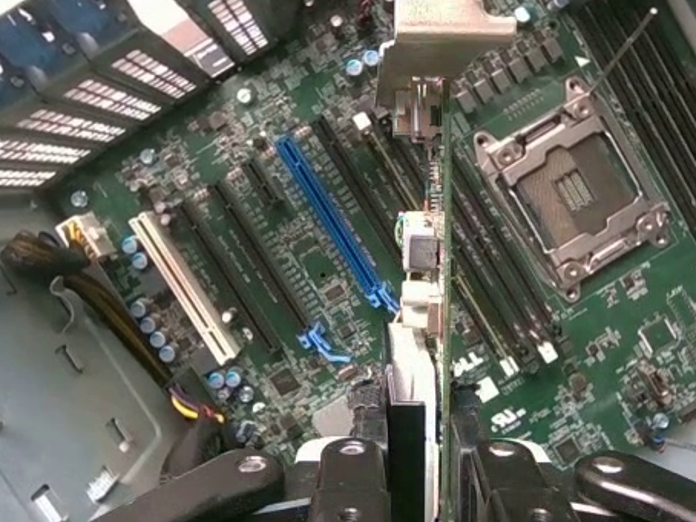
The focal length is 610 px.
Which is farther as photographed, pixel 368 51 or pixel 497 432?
pixel 497 432

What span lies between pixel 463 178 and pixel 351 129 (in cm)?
6.3

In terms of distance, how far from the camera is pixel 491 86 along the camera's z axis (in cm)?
30.1

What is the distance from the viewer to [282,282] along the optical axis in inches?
12.23

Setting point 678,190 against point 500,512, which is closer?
point 500,512

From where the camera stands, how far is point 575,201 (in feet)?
1.005

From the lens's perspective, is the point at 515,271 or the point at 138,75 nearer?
the point at 138,75

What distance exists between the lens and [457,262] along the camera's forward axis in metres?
0.312

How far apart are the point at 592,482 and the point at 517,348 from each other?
21.7 cm

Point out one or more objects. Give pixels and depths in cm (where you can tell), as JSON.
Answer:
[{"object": "CPU socket", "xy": [574, 192], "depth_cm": 30.6}, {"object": "gpu", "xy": [420, 299]}, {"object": "motherboard", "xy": [612, 345], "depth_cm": 31.8}]

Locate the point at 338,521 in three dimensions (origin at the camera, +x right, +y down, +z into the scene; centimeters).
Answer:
(-0.1, 3.7, 8.8)

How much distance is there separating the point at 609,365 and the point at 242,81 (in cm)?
24.4

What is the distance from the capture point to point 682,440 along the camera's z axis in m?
0.330

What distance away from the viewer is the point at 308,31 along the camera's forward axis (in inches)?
11.88

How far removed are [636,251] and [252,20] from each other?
8.87 inches

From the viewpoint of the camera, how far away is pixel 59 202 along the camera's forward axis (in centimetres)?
31.5

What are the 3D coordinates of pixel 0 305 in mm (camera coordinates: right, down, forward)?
(-136, 17, 244)

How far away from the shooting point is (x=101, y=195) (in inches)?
12.35
